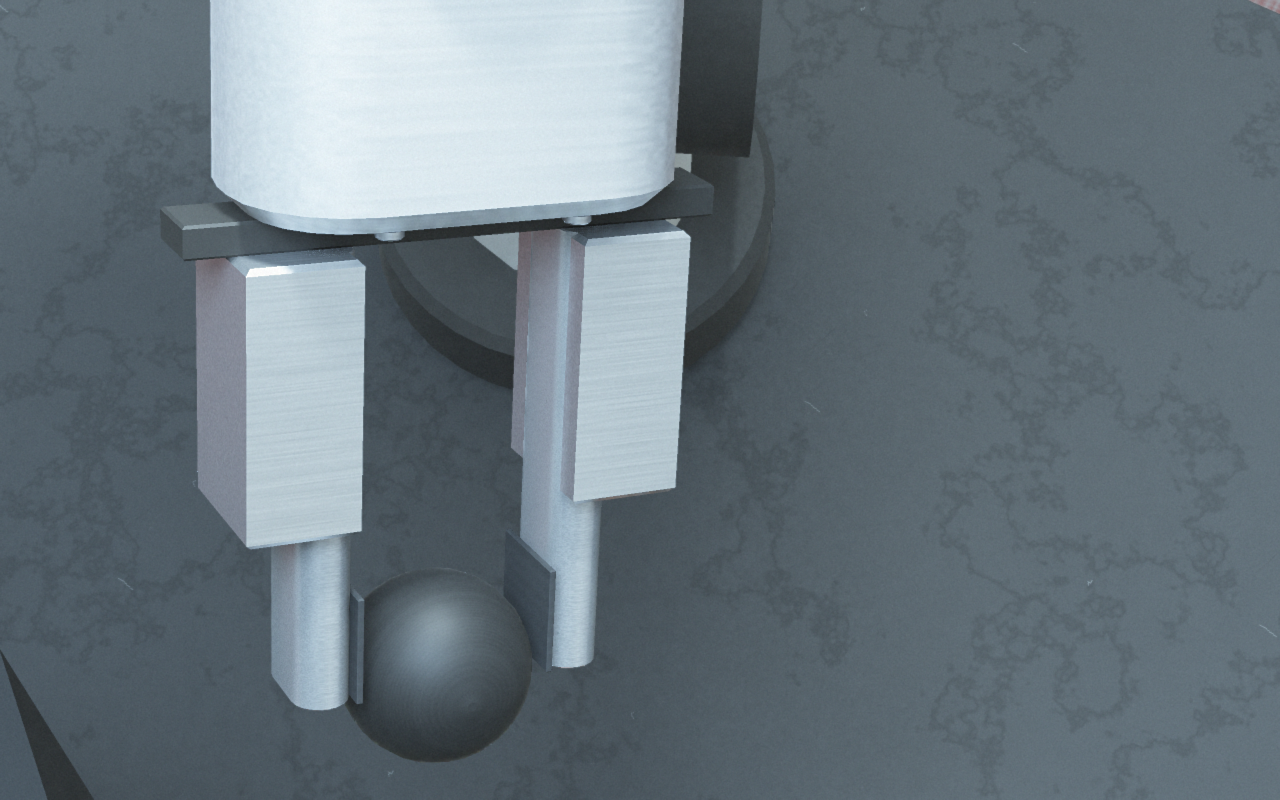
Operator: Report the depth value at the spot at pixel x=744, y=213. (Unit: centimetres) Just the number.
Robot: 87.9
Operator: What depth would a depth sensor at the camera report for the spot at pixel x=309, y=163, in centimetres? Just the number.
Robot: 39.7
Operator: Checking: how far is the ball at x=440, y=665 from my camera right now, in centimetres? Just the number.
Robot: 44.4
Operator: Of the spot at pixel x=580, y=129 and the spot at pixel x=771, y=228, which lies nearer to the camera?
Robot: spot at pixel x=580, y=129
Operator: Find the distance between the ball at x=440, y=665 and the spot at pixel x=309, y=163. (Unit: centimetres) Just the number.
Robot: 9.8
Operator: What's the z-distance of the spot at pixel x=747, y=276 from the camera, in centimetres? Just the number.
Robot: 87.2
